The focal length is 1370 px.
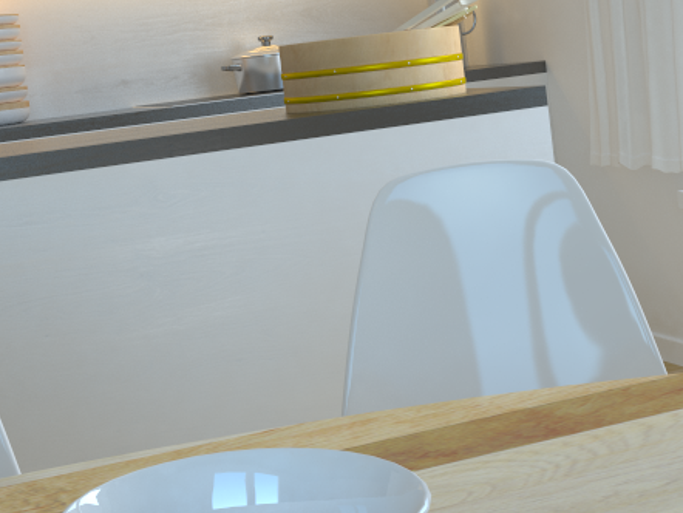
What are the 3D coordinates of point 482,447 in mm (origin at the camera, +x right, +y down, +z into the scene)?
(115, 154, 1151)

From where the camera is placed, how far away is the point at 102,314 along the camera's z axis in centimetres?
238

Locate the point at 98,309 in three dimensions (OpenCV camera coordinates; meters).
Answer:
(-0.42, 0.09, 2.38)

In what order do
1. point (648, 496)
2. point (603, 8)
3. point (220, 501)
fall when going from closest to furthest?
point (220, 501) < point (648, 496) < point (603, 8)

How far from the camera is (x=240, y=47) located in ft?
16.0

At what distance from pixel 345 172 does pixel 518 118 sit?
372mm

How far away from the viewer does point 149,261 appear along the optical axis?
7.88 ft

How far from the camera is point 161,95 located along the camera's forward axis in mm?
4800

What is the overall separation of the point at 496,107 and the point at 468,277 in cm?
92

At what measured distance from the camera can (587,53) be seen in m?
4.27

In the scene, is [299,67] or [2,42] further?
[2,42]

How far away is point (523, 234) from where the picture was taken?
69.2 inches

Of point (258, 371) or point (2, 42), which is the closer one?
point (258, 371)

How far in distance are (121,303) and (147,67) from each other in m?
2.51

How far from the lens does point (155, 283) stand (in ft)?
7.91

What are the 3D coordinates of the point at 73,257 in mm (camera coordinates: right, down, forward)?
(-459, 1, 2354)

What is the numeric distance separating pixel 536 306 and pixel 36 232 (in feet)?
3.16

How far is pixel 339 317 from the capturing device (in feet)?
8.34

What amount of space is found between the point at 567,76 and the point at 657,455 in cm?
359

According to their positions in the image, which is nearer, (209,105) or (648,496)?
(648,496)

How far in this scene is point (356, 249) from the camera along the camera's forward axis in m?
2.54

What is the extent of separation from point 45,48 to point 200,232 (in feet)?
7.98

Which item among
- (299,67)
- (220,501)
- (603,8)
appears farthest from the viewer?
(603,8)
